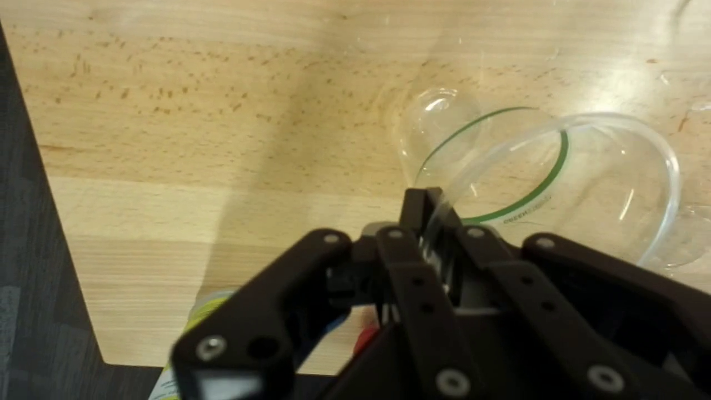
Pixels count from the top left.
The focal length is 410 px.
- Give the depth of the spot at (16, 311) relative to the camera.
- 59.4 inches.
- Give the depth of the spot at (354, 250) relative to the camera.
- 4.8 inches.
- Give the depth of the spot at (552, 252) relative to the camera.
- 4.5 inches.
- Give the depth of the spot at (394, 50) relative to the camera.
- 8.3 inches.
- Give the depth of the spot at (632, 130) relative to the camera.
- 8.8 inches.
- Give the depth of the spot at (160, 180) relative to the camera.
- 9.7 inches.
